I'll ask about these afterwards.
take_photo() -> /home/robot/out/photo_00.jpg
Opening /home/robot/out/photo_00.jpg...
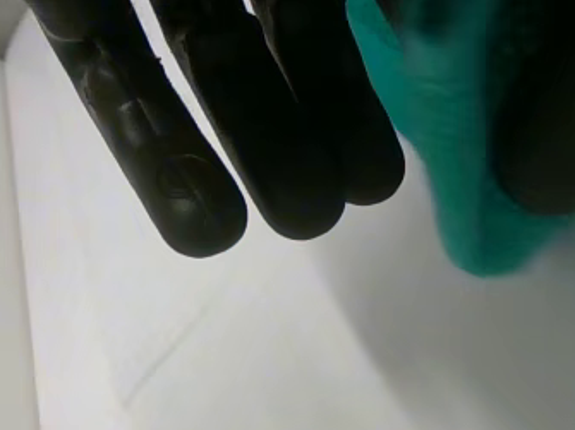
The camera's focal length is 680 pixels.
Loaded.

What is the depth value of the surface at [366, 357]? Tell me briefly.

20.3 centimetres, roughly.

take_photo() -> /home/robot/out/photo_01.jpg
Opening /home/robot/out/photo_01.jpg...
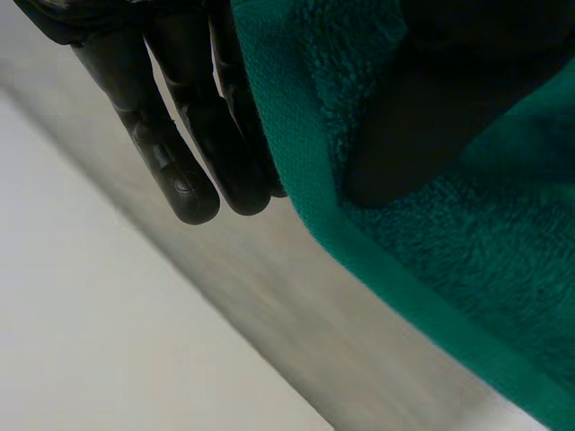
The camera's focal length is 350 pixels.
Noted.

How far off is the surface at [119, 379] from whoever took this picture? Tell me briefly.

Maybe 49.0 centimetres.

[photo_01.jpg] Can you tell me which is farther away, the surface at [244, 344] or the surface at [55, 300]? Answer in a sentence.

It would be the surface at [244, 344].

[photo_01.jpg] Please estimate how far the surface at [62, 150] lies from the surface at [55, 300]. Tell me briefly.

27.9 centimetres

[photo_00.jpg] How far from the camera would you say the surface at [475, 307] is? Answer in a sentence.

Its depth is about 17.7 centimetres.

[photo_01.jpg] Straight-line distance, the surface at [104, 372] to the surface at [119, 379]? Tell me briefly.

Somewhere around 2.3 centimetres.

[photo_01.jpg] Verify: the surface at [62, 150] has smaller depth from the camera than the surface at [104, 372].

No

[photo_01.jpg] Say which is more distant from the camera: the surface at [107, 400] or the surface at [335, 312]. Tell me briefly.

the surface at [335, 312]

